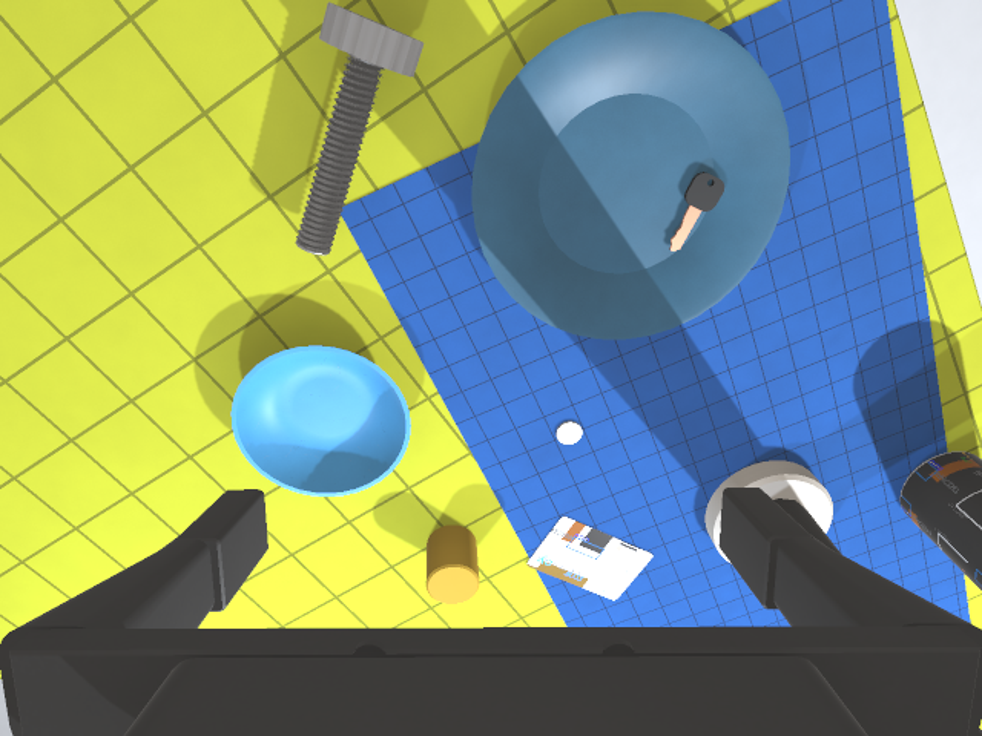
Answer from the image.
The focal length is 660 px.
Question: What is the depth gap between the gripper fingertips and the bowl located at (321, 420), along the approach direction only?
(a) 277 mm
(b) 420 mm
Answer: a

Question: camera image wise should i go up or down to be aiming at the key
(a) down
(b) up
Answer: b

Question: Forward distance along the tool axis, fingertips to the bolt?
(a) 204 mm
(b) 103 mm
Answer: a

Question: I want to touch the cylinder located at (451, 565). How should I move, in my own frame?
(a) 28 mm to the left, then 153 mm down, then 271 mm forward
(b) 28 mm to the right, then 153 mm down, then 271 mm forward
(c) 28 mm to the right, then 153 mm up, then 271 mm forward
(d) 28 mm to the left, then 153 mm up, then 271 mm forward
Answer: a

